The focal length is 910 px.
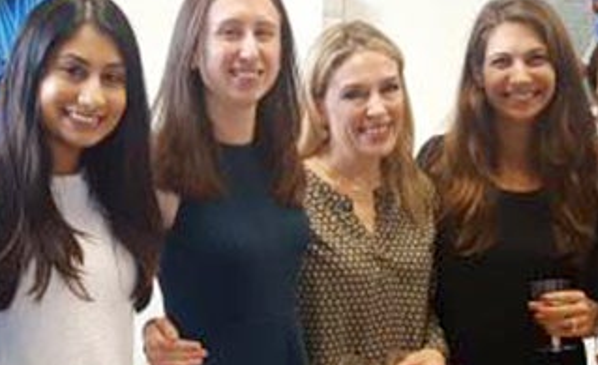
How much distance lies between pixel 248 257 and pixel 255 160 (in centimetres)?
22

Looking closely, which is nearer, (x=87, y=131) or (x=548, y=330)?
(x=87, y=131)

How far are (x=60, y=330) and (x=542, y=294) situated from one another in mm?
903

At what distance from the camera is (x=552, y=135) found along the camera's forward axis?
189 cm

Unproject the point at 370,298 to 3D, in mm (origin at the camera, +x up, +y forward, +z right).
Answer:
(-223, 1762, 136)

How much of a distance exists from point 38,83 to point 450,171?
88 centimetres

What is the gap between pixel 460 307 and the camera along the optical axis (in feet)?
5.97

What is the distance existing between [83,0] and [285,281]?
62 cm

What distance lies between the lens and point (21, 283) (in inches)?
53.9

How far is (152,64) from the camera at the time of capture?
10.1 feet

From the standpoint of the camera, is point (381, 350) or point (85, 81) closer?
point (85, 81)

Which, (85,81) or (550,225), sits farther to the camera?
(550,225)

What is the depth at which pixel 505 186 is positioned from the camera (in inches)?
73.5

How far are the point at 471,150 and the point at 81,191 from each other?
0.82m

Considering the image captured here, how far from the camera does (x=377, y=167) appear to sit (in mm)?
1891

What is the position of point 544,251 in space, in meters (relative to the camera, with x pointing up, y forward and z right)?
(-0.13, 1.80, 0.48)

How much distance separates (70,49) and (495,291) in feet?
3.05

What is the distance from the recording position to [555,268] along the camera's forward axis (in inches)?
71.2

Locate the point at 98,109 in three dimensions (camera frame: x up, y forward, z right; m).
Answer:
(0.12, 1.45, -0.32)

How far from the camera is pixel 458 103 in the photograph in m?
1.95

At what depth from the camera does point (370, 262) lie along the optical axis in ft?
5.81
